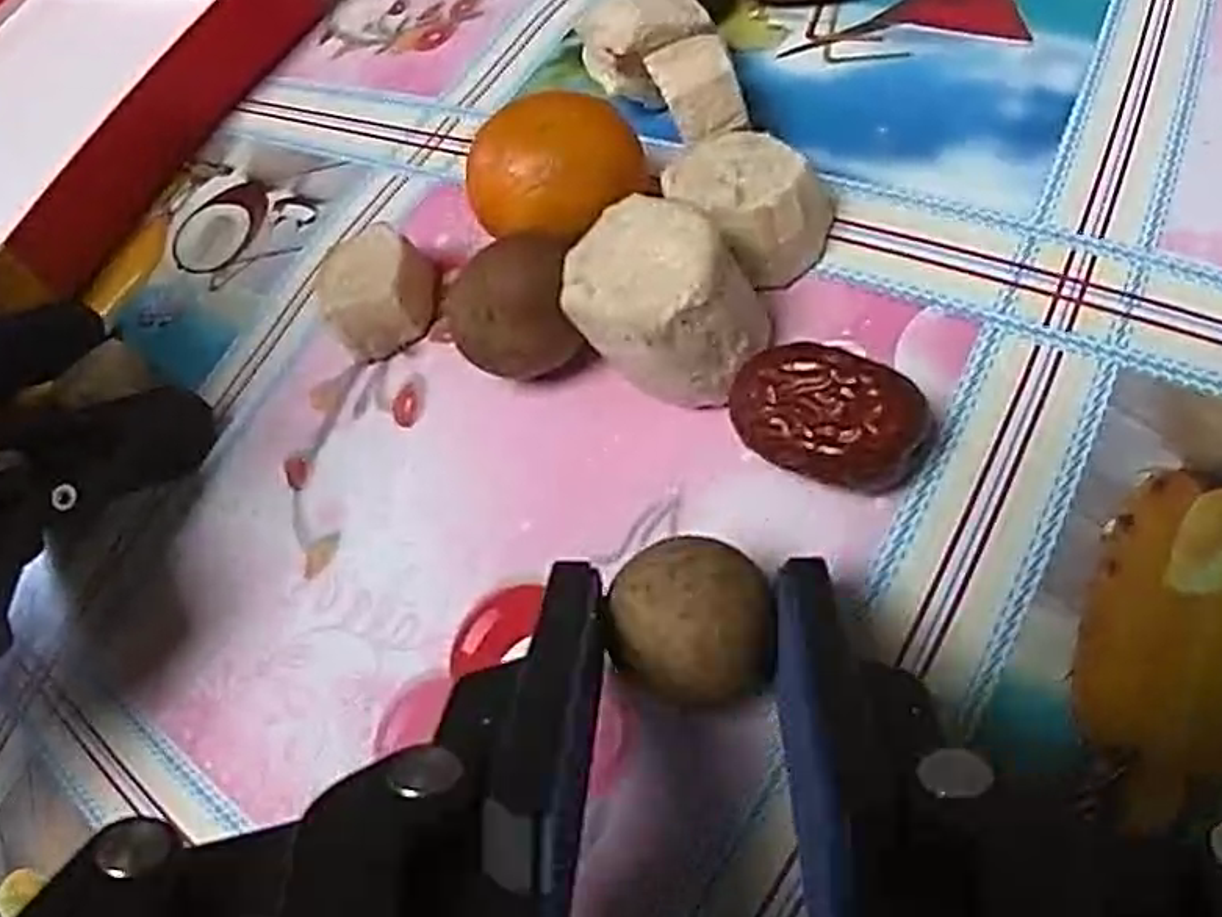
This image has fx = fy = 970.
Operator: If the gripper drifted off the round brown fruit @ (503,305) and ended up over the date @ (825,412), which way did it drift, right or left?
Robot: right
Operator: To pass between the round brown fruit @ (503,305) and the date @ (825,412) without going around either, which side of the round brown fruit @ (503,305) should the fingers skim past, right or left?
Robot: right
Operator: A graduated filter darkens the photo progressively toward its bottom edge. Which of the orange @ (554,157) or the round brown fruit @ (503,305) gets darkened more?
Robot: the round brown fruit
